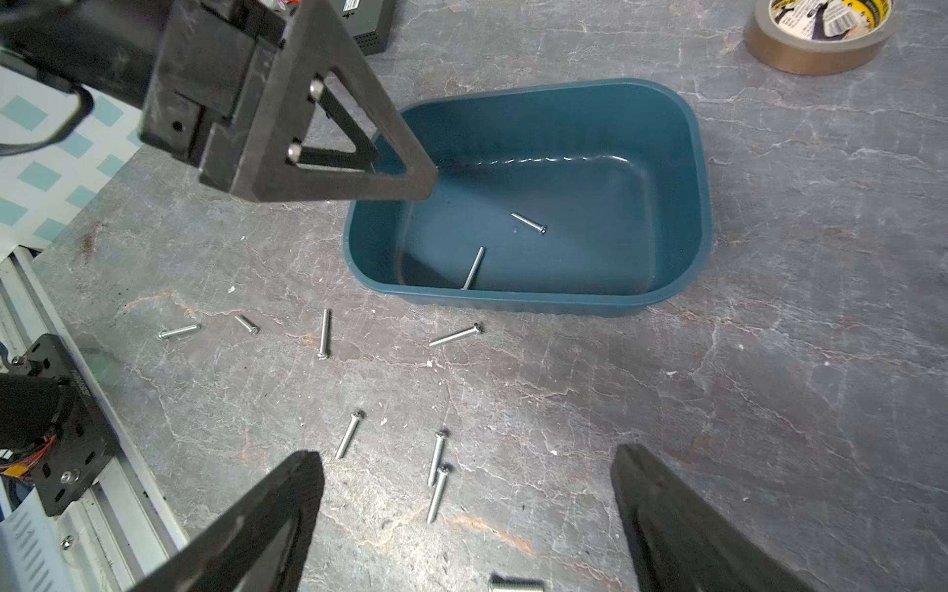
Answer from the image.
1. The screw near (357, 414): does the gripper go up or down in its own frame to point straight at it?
Down
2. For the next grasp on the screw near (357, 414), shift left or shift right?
Left
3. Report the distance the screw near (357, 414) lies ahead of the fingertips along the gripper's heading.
13.2 centimetres
